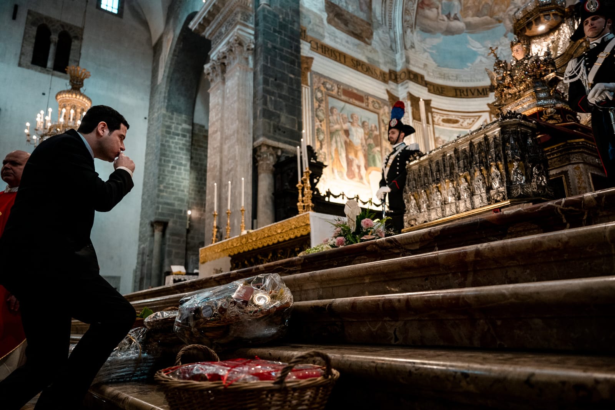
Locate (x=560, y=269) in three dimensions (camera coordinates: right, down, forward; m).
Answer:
(1.00, 0.25, 1.57)

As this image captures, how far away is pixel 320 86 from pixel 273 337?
9047 mm

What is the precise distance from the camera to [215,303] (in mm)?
2031

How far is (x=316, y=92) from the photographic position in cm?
1015

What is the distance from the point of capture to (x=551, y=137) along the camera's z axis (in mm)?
4590

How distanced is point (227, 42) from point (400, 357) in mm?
9417

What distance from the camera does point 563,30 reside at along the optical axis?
7426 millimetres

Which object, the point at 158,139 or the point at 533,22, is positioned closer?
the point at 533,22

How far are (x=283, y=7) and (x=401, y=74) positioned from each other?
14.5 ft

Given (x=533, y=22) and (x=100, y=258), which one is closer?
(x=533, y=22)

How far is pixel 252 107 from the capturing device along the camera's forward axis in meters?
8.98

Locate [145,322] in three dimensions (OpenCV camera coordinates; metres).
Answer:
(-1.02, 0.74, 2.50)

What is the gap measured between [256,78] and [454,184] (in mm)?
6199

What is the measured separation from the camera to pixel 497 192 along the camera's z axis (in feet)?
12.3

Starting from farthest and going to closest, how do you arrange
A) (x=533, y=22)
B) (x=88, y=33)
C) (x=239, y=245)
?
(x=88, y=33)
(x=533, y=22)
(x=239, y=245)

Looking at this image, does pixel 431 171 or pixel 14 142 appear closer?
pixel 431 171

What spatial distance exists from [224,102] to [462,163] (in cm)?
668

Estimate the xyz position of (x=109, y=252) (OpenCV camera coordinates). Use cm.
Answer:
(-676, 161, 1357)

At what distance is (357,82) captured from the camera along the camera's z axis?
11.2 metres

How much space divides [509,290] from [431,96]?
1231 centimetres

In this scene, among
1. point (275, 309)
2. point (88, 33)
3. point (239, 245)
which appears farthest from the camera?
point (88, 33)

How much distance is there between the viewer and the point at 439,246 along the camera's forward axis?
2400 millimetres

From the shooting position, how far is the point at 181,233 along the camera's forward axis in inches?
524
